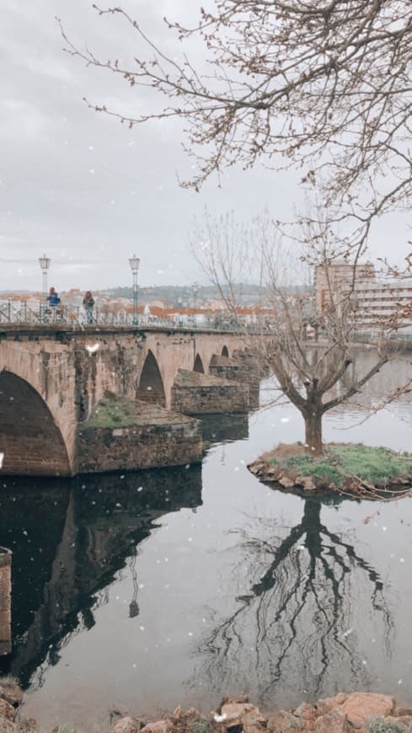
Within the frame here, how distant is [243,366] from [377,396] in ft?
27.6

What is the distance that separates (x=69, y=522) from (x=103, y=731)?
25.7ft

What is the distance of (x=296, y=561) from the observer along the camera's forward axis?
39.4ft

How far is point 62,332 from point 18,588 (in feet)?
21.4

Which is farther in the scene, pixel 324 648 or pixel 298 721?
pixel 324 648

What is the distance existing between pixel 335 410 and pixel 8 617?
2380 centimetres

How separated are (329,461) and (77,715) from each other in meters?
11.5

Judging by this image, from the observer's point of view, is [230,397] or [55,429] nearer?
[55,429]

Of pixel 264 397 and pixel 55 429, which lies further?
pixel 264 397

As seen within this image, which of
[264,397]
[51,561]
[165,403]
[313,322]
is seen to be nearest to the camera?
[51,561]

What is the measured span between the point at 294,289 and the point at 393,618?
12769mm

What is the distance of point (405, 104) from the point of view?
15.0ft

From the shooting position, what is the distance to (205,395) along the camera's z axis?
96.2 feet

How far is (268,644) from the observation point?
29.3 feet

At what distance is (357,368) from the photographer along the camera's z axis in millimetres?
50969

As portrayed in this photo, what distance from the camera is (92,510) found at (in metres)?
14.9

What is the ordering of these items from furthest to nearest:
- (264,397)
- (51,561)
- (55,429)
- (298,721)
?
(264,397) > (55,429) > (51,561) > (298,721)

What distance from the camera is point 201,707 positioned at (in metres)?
7.44

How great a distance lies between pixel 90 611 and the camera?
396 inches

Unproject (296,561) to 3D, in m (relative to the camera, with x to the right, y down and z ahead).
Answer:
(1.77, 3.83, 12.02)

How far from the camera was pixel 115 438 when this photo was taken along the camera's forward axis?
17484 millimetres

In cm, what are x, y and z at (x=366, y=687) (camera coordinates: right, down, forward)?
(206, 412, 786)

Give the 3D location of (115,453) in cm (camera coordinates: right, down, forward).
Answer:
(-261, 250, 1758)
